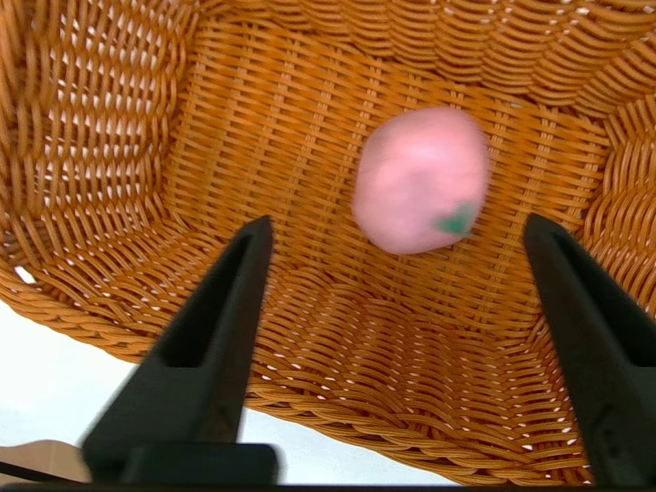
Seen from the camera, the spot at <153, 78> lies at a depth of 23.9 centimeters.
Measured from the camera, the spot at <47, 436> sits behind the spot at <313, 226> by 5.7 centimeters.
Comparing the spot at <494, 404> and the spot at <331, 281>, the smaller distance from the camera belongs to the spot at <494, 404>.
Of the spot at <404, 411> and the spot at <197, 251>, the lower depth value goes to the spot at <404, 411>.
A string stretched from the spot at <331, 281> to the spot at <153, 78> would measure 14.4 centimeters.
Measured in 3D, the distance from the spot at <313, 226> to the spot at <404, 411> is 11.6 centimeters.
